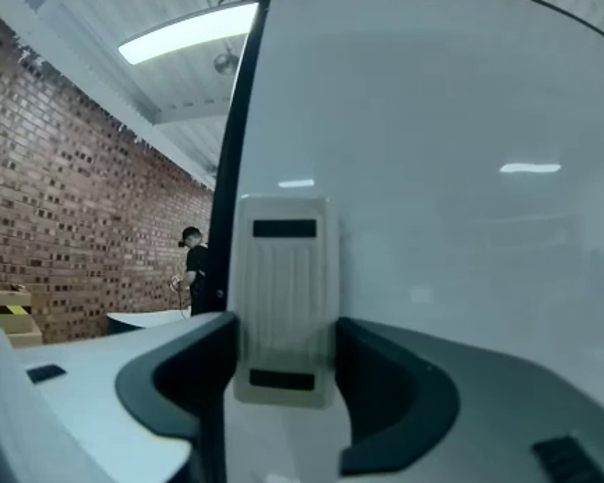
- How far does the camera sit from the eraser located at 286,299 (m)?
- 0.101 m
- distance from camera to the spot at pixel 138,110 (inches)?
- 65.9 in
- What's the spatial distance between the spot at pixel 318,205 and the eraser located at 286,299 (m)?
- 0.047 m
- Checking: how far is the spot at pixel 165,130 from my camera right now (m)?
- 2.089 m
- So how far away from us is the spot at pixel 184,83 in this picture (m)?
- 1.552 m
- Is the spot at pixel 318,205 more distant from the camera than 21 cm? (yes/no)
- no
